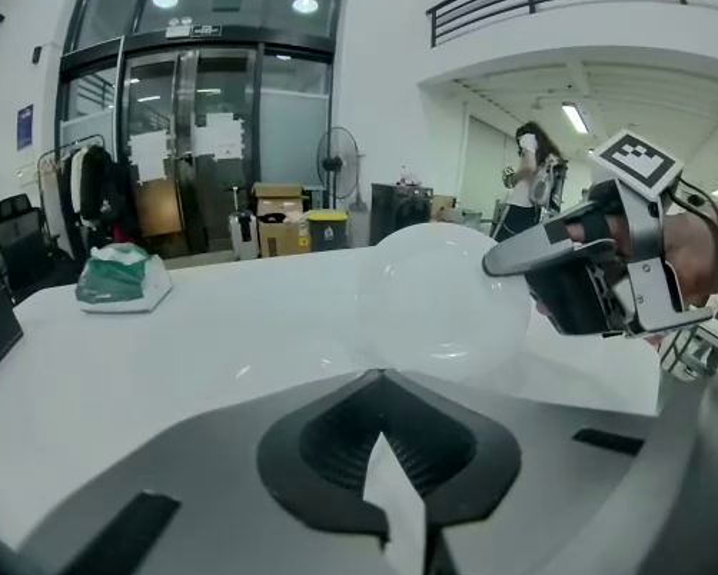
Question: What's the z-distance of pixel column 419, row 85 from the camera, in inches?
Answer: around 86.7 in

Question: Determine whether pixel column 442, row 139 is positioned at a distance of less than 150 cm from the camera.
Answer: no

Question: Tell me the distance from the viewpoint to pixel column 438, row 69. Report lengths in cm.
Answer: around 186.6 cm

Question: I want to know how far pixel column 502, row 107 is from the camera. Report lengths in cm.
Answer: around 278.5 cm

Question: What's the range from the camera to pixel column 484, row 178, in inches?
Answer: around 138.7 in

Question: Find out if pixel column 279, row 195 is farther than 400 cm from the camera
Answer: no

